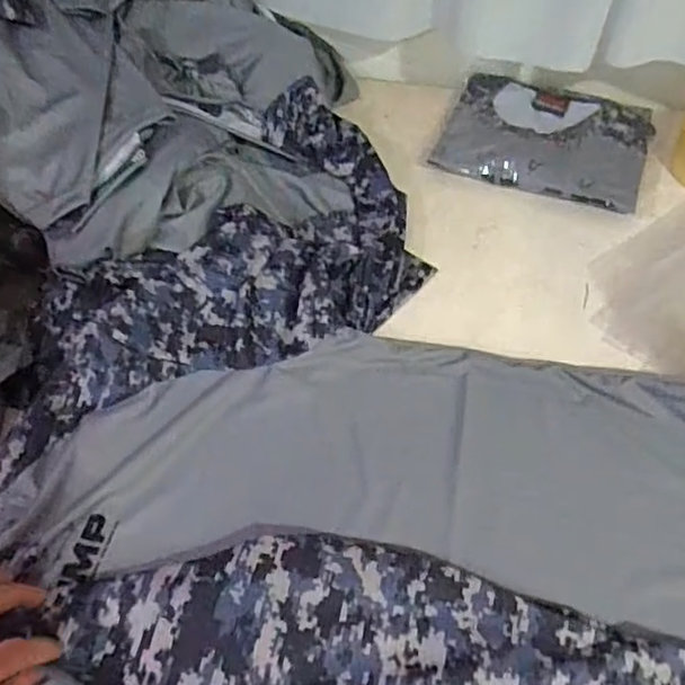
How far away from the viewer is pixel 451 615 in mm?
434

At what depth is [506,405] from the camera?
543mm

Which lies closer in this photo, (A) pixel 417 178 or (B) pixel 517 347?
(B) pixel 517 347

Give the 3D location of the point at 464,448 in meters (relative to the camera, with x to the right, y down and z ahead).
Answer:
(0.095, 0.083, 0.521)

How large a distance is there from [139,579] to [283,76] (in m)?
0.55

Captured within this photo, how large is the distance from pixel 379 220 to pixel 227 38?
27.8 centimetres

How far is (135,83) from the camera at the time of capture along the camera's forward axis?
0.62 m

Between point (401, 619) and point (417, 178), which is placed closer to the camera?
point (401, 619)

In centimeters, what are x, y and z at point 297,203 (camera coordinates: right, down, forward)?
(-4.4, -13.9, 67.1)

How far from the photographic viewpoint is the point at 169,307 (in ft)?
1.93

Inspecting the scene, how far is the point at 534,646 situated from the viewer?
42.2cm

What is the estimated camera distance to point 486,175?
2.337 feet

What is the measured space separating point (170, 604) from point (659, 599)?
0.33 meters

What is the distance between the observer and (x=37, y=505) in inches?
19.12

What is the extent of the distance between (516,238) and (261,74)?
0.33 meters

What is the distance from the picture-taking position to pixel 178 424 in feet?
1.76

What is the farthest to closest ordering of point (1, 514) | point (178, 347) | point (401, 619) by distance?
point (178, 347) > point (1, 514) > point (401, 619)

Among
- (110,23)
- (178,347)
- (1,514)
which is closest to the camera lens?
(1,514)

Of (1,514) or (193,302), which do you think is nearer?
(1,514)

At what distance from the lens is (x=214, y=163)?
0.63m

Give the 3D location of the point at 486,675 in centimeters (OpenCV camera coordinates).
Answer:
(8.7, 20.1, 40.4)

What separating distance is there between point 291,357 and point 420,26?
1.410 ft

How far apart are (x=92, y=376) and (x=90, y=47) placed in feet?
1.04
